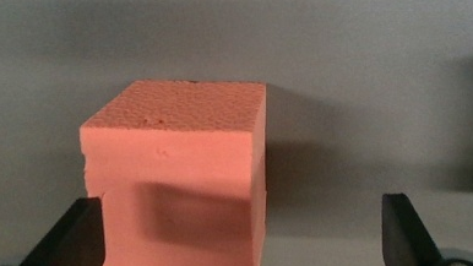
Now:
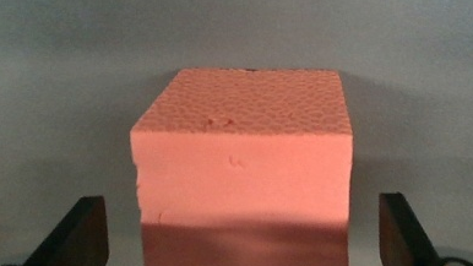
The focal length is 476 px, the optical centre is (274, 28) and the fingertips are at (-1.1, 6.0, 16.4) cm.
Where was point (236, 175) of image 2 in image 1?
[162, 162]
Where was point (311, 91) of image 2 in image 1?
[236, 99]
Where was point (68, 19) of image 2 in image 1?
[41, 36]
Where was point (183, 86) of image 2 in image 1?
[132, 94]
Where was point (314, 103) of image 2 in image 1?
[233, 108]
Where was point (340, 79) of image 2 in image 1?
[265, 90]
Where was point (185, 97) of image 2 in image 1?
[131, 102]
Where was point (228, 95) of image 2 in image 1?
[167, 101]
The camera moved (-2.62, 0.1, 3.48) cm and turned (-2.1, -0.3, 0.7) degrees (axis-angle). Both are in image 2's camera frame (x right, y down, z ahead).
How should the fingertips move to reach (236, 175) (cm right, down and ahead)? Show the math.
In image 1: (162, 162)
Lens distortion: small
Corrected for the turn = (162, 162) rotated by (2.1, 0.3, -0.7) degrees = (167, 145)
Disparity in x = 167 - 236 = -69 px
Pixels from centre = 167 - 274 = -107 px
Depth = (focal length · move right - pixels from centre · move ahead) / disparity = (476 · (-2.62) - (-107) · 3.48) / (-69) = (-1247.12 - (-372.36)) / (-69) = -874.76 / (-69) = 12.7 cm
Right of the camera = (x - centre x) · depth / focal length = (236 - 274) · 12.7 / 476 = -1.0 cm
Down from the camera = (y - centre y) · depth / focal length = (175 - 28) · 12.7 / 476 = 3.9 cm
From the fingertips = (right, down, depth) - fingertips = (-1.0, 3.9, 12.7) - (-1.1, 6.0, 16.4) = (0.1, -2.1, -3.7) cm
Between the fingers? no
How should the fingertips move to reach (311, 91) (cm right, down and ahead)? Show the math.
In image 1: (236, 99)
Lens distortion: small
Corrected for the turn = (236, 99) rotated by (2.1, 0.3, -0.7) degrees = (239, 82)
Disparity in x = 239 - 311 = -72 px
Pixels from centre = 239 - 274 = -35 px
Depth = (focal length · move right - pixels from centre · move ahead) / disparity = (476 · (-2.62) - (-35) · 3.48) / (-72) = (-1247.12 - (-121.8)) / (-72) = -1125.32 / (-72) = 15.6 cm
Right of the camera = (x - centre x) · depth / focal length = (311 - 274) · 15.6 / 476 = 1.2 cm
Down from the camera = (y - centre y) · depth / focal length = (91 - 28) · 15.6 / 476 = 2.1 cm
From the fingertips = (right, down, depth) - fingertips = (1.2, 2.1, 15.6) - (-1.1, 6.0, 16.4) = (2.3, -3.9, -0.8) cm
Between the fingers? no
